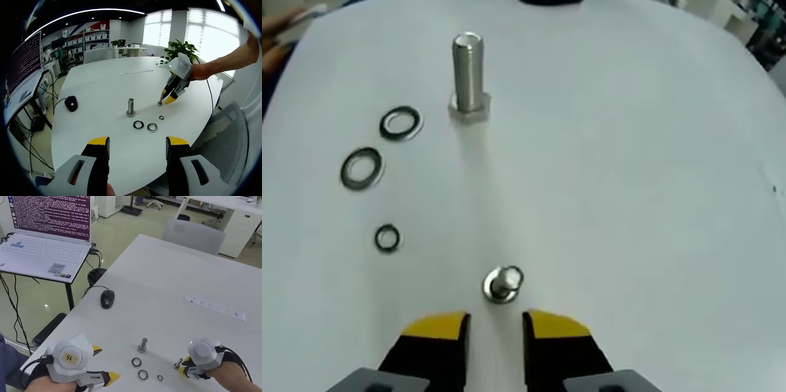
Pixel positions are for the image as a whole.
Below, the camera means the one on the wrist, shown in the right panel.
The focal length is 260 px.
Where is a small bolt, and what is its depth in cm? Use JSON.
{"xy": [504, 284], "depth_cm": 14.1}
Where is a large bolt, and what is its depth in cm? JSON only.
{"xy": [467, 73], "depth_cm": 15.3}
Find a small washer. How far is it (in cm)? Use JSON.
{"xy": [386, 238], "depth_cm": 15.4}
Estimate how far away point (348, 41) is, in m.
0.252
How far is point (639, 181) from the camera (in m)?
0.174
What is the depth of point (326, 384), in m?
0.111
